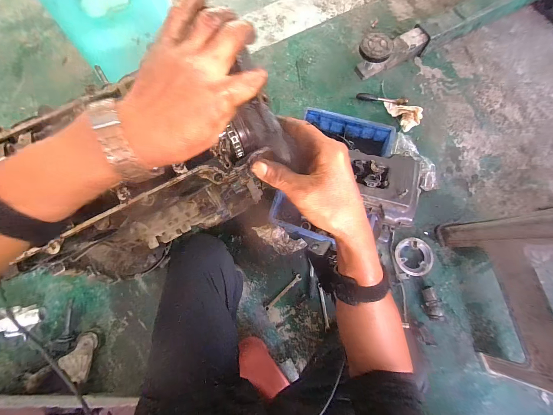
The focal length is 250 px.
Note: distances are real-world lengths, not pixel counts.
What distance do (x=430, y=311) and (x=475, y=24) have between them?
3.532ft

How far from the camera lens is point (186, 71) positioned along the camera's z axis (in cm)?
18.3

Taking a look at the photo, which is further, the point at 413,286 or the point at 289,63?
the point at 289,63

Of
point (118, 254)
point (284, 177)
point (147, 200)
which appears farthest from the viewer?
point (118, 254)

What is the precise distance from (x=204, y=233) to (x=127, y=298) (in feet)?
1.050

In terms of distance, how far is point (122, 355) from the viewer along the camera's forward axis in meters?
0.774

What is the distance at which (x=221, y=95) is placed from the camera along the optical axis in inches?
7.55

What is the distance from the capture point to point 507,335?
0.720m

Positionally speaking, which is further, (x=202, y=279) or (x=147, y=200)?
(x=202, y=279)

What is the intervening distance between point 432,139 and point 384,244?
465 millimetres

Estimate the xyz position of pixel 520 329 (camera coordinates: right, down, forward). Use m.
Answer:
(0.649, 0.324, 0.661)

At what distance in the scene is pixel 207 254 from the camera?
84.5cm

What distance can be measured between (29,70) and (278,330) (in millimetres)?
1475

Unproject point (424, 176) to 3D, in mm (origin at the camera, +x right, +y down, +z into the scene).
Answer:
(490, -103, 822)

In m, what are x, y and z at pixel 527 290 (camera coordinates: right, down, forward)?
(0.626, 0.206, 0.619)

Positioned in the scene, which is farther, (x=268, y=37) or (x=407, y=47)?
(x=268, y=37)

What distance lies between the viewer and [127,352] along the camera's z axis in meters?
0.777

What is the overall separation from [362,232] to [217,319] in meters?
0.708

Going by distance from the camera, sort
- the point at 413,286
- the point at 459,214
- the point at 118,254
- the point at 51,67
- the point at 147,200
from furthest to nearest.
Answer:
the point at 51,67, the point at 459,214, the point at 413,286, the point at 118,254, the point at 147,200

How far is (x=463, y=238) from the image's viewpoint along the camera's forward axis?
79.1cm

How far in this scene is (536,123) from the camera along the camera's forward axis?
3.028ft

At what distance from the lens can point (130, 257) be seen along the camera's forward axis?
65.8 cm

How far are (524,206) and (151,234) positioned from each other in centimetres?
122.1
